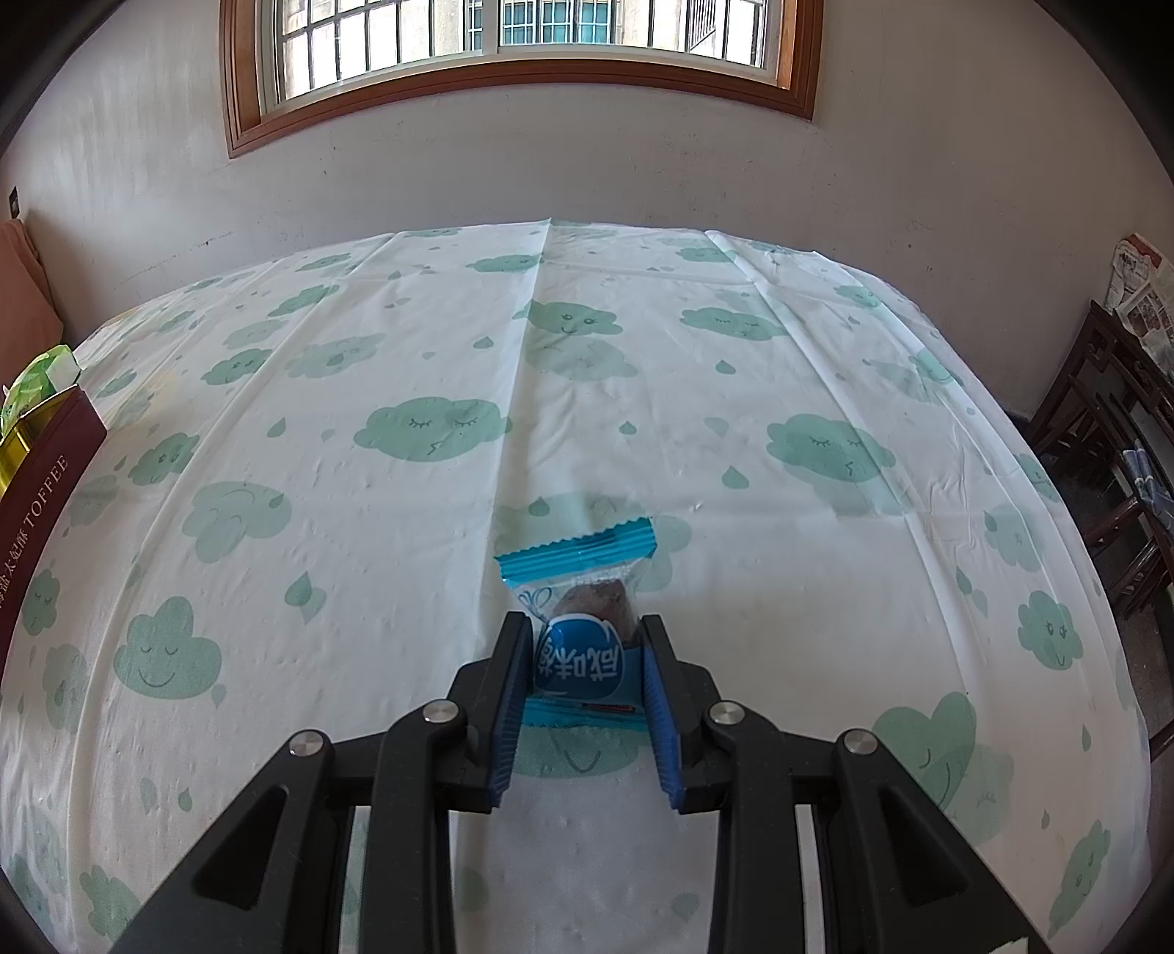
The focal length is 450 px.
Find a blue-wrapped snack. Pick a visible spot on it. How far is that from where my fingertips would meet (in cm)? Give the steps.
Where the fingertips would meet: at (582, 632), depth ≈ 12.9 cm
Blue-wrapped snack: at (572, 584), depth ≈ 11.8 cm
Forward = object depth − fingertip depth = 11.8 − 12.9 = -1.1 cm
Right of the fingertips ≈ -0.3 cm
Down from the fingertips ≈ -1.6 cm
Straight-line distance = √(forward² + right² + down²) = √((-1.1)² + (-0.3)² + (-1.6)²) = 2.0 cm
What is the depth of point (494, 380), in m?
0.214
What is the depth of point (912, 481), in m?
0.179
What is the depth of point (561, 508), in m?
0.163
